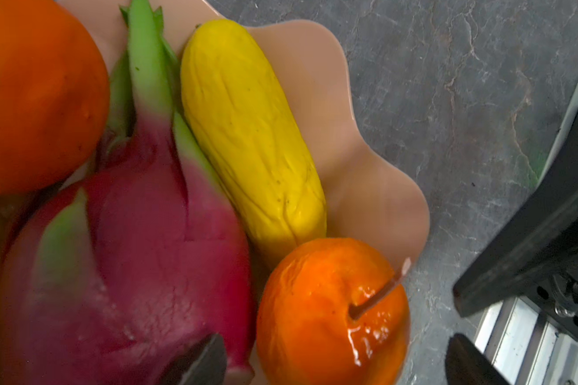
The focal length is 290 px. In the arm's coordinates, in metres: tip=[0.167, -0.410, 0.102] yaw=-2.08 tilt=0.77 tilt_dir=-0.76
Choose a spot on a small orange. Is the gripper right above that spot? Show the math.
Small orange: at (332, 359)
Spot straight below the gripper: (324, 350)
Offset right in the picture: about 0.003 m
Offset up in the picture: about -0.003 m
Picture right, in the arm's axes = (cos(yaw), sin(yaw)) = (cos(-2.08), sin(-2.08)) = (-0.487, -0.873)
Picture up, in the arm's axes = (-sin(yaw), cos(yaw)) = (0.873, -0.487)
Move = offset right * picture right + offset up * picture up = 0.003 * (-0.487, -0.873) + (-0.003) * (0.873, -0.487) = (-0.004, -0.001) m
New position = tip + move = (0.167, -0.410) + (-0.004, -0.001) = (0.163, -0.411) m
Distance to move = sqrt((-0.004)^2 + (-0.001)^2) = 0.004 m
Lined up (within 0.02 m)? 0.004 < 0.02, so yes
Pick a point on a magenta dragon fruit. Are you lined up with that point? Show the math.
Magenta dragon fruit: at (123, 280)
Spot straight below the gripper: (324, 350)
Offset right in the picture: about -0.063 m
Offset up in the picture: about 0.022 m
Picture right, in the arm's axes = (cos(yaw), sin(yaw)) = (cos(-2.08), sin(-2.08)) = (-0.487, -0.873)
Picture up, in the arm's axes = (-sin(yaw), cos(yaw)) = (0.873, -0.487)
Move = offset right * picture right + offset up * picture up = -0.063 * (-0.487, -0.873) + 0.022 * (0.873, -0.487) = (0.050, 0.044) m
New position = tip + move = (0.167, -0.410) + (0.050, 0.044) = (0.217, -0.366) m
Distance to move = sqrt(0.050^2 + 0.044^2) = 0.067 m
Lined up (within 0.02 m)? 0.067 >= 0.02, so no
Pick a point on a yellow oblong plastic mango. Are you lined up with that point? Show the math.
Yellow oblong plastic mango: at (238, 114)
Spot straight below the gripper: (324, 350)
Offset right in the picture: about -0.036 m
Offset up in the picture: about 0.087 m
Picture right, in the arm's axes = (cos(yaw), sin(yaw)) = (cos(-2.08), sin(-2.08)) = (-0.487, -0.873)
Picture up, in the arm's axes = (-sin(yaw), cos(yaw)) = (0.873, -0.487)
Move = offset right * picture right + offset up * picture up = -0.036 * (-0.487, -0.873) + 0.087 * (0.873, -0.487) = (0.093, -0.011) m
New position = tip + move = (0.167, -0.410) + (0.093, -0.011) = (0.260, -0.421) m
Distance to move = sqrt(0.093^2 + (-0.011)^2) = 0.094 m
Lined up (within 0.02 m)? 0.094 >= 0.02, so no
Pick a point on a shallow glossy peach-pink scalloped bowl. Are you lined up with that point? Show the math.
Shallow glossy peach-pink scalloped bowl: at (378, 211)
Spot straight below the gripper: (324, 350)
Offset right in the picture: about 0.036 m
Offset up in the picture: about 0.053 m
Picture right, in the arm's axes = (cos(yaw), sin(yaw)) = (cos(-2.08), sin(-2.08)) = (-0.487, -0.873)
Picture up, in the arm's axes = (-sin(yaw), cos(yaw)) = (0.873, -0.487)
Move = offset right * picture right + offset up * picture up = 0.036 * (-0.487, -0.873) + 0.053 * (0.873, -0.487) = (0.029, -0.057) m
New position = tip + move = (0.167, -0.410) + (0.029, -0.057) = (0.196, -0.467) m
Distance to move = sqrt(0.029^2 + (-0.057)^2) = 0.064 m
Lined up (within 0.02 m)? 0.064 >= 0.02, so no
